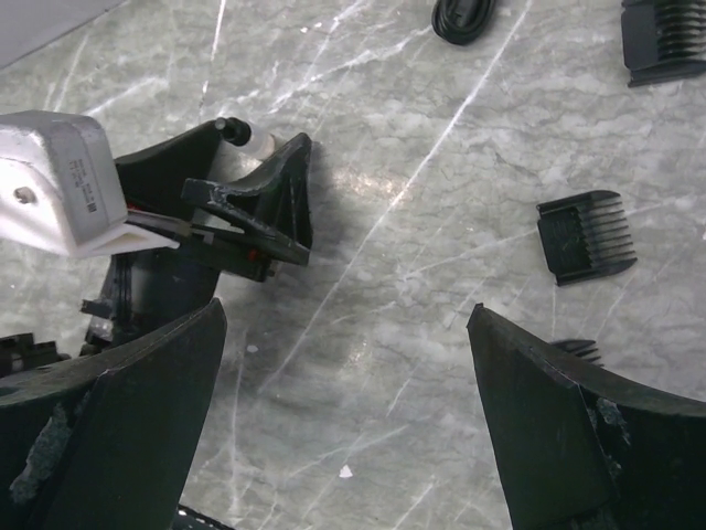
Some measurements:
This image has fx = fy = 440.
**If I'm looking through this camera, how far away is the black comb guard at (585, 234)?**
~245 millimetres

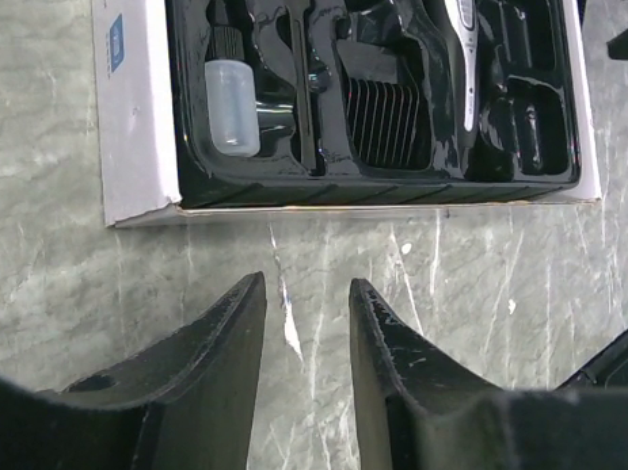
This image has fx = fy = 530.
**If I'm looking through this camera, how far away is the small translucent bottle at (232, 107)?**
~176 millimetres

